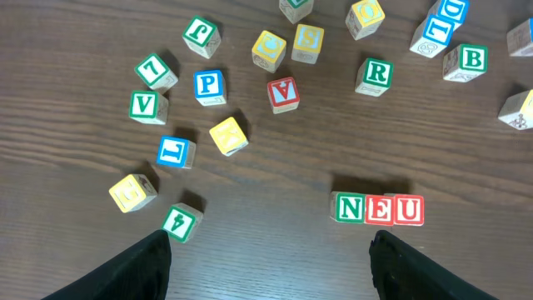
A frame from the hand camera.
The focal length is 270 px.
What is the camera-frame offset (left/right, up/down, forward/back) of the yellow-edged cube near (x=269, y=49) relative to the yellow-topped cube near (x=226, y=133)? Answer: 45mm right, 93mm up, 10mm forward
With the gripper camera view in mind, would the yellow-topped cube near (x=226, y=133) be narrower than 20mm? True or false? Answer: false
